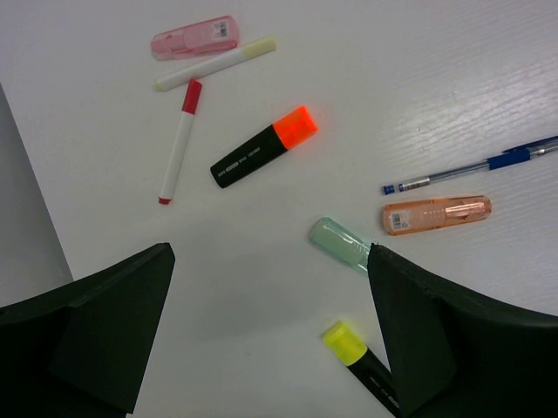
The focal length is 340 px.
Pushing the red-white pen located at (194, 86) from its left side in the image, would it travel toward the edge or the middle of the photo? the middle
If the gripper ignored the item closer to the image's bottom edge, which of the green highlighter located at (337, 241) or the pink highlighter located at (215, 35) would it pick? the pink highlighter
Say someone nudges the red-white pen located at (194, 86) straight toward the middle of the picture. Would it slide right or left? right
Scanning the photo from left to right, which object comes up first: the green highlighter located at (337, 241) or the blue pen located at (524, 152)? the green highlighter
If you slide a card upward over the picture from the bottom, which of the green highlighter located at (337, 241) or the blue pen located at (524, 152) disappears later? the blue pen
